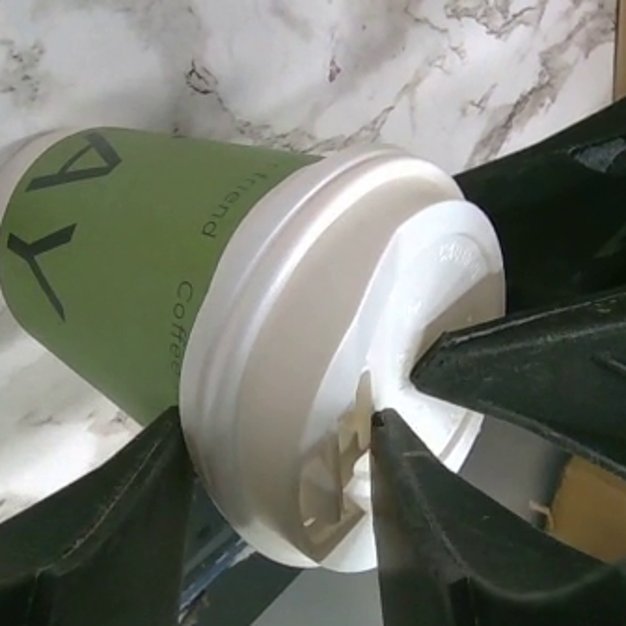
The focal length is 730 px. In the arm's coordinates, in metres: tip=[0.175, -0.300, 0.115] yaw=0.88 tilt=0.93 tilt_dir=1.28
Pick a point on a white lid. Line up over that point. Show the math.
White lid: pixel (367, 258)
Spot straight below the gripper: (281, 423)
Offset right in the image ≈ 0.010 m
Offset up in the image ≈ 0.038 m
Image right, in the arm's axes = (cos(yaw), sin(yaw)) = (cos(0.88), sin(0.88)) = (0.637, 0.771)
Image up, in the arm's axes = (-sin(yaw), cos(yaw)) = (-0.771, 0.637)
Move = offset right × image right + offset up × image up = 0.010 × (0.637, 0.771) + 0.038 × (-0.771, 0.637) = (-0.023, 0.032) m
Target = tip + move = (0.175, -0.300) + (-0.023, 0.032) = (0.152, -0.268) m
Distance to move = √((-0.023)² + 0.032²) = 0.039 m
Lined up already (within 0.02 m)? 0.039 ≥ 0.02, so no
